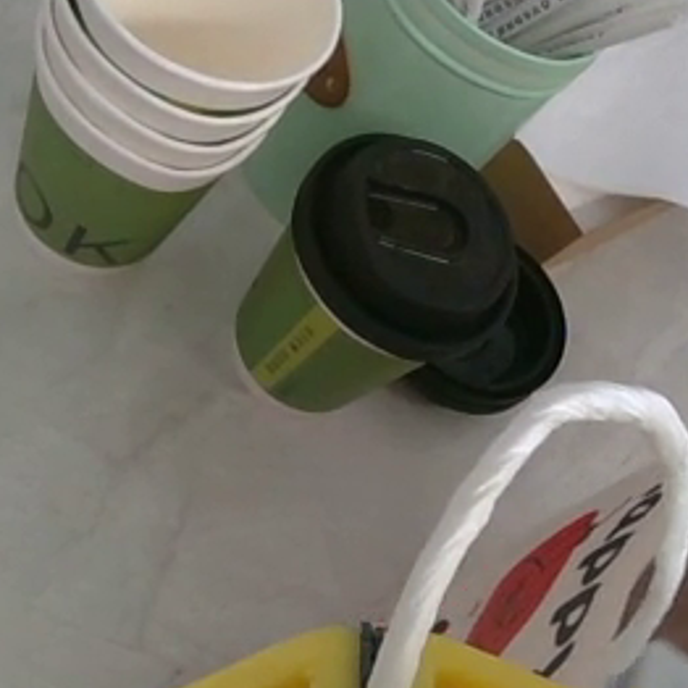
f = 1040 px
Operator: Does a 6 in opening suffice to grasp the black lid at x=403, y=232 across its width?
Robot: Yes.
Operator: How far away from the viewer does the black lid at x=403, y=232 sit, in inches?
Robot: The camera is 14.3 in from the black lid at x=403, y=232.
